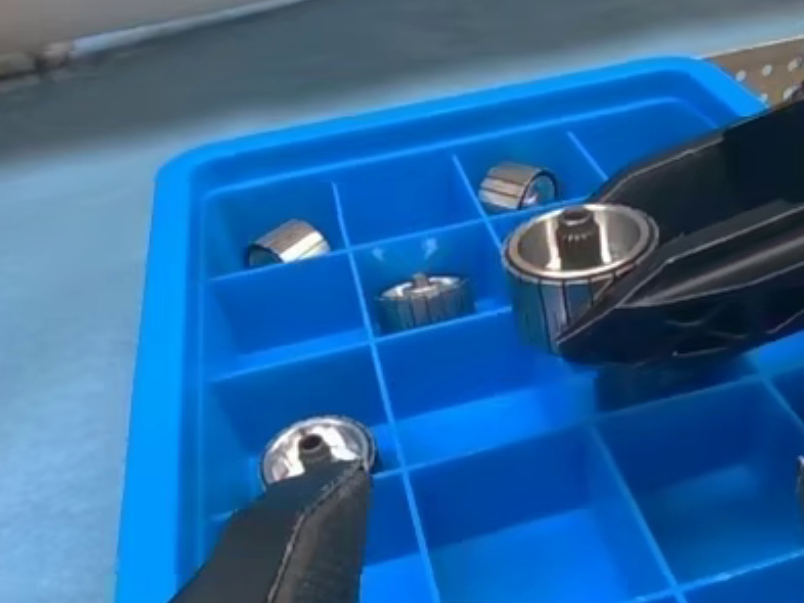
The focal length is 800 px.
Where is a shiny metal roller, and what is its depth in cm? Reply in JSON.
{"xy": [563, 256], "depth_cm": 17.4}
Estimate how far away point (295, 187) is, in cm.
31.7
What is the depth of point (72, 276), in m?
0.36
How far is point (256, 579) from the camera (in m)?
0.07
